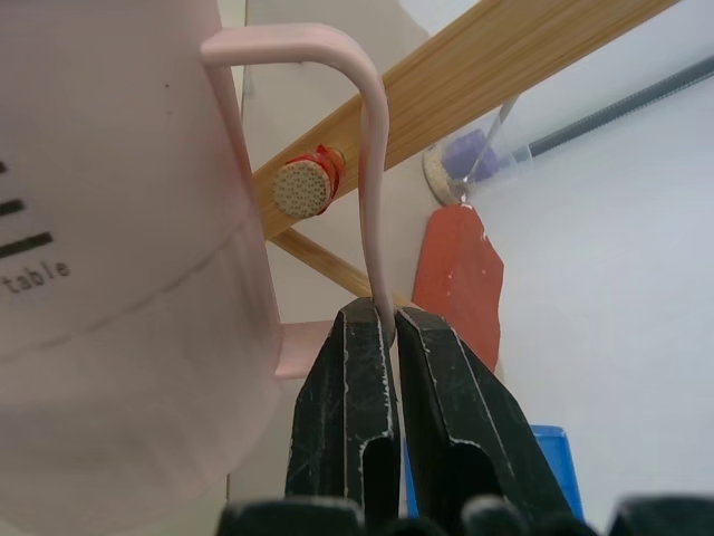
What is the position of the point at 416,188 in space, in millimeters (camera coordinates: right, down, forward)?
(80, -97, 538)

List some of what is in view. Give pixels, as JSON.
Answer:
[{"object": "red-tipped peg", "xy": [305, 185]}]

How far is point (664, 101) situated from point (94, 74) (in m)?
0.88

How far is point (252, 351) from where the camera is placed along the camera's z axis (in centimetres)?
9.9

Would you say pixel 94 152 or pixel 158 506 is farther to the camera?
pixel 158 506

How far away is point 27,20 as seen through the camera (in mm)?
61

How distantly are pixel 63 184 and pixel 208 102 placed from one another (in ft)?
0.09

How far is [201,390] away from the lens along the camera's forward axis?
0.09m

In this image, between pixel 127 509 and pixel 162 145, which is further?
pixel 127 509

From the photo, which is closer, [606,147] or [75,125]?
[75,125]

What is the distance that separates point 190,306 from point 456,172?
1.641 feet

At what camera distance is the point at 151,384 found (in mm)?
85

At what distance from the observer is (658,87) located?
71.6 centimetres

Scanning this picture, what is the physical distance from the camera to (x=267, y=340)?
0.349 ft

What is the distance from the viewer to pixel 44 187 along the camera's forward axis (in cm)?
6.7

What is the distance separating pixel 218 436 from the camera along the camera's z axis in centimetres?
10.5

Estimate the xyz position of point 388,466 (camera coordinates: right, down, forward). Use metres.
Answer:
(0.005, 0.027, 0.060)
